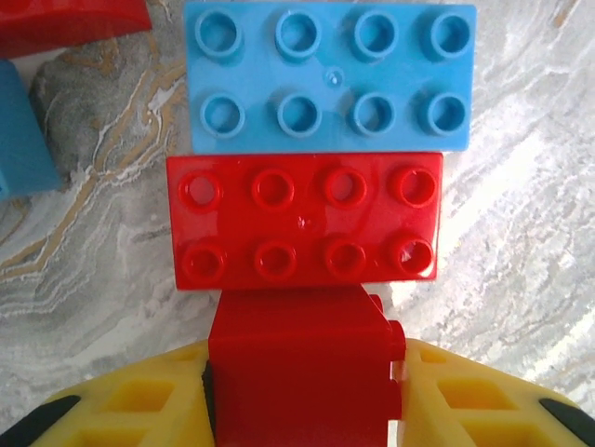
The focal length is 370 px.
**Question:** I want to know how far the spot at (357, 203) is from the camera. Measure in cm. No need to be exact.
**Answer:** 8 cm, roughly.

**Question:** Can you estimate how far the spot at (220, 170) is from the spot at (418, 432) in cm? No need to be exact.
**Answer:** About 6 cm, straight-line.

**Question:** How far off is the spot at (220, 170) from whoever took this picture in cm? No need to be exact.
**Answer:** Roughly 8 cm from the viewpoint.

